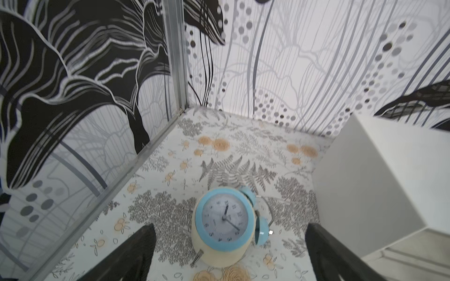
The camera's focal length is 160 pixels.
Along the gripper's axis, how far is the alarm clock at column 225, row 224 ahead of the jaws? 7.1 cm
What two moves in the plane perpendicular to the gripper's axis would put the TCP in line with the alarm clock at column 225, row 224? 0.3 cm left and 8.9 cm down
